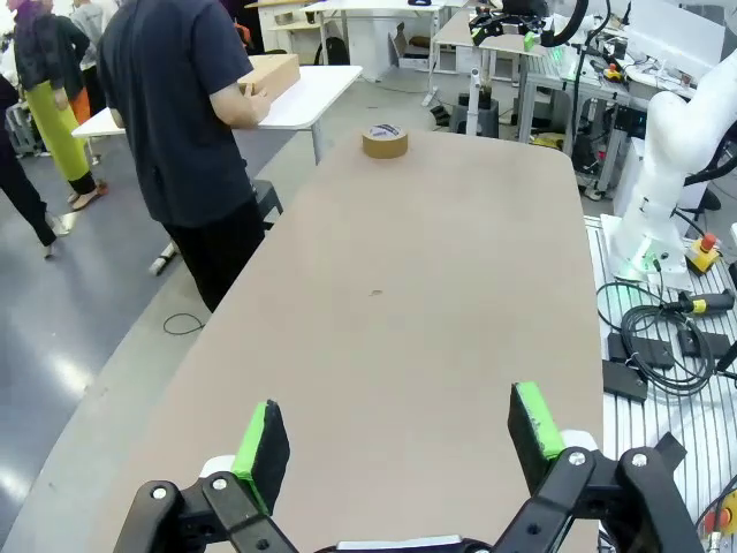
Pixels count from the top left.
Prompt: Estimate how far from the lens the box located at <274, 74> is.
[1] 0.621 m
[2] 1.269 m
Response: [2]

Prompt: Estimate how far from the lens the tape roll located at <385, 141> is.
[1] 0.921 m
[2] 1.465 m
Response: [1]

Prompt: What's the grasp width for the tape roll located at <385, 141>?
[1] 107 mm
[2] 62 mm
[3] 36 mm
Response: [1]

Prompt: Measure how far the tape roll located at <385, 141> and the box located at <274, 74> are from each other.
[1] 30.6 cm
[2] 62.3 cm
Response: [2]

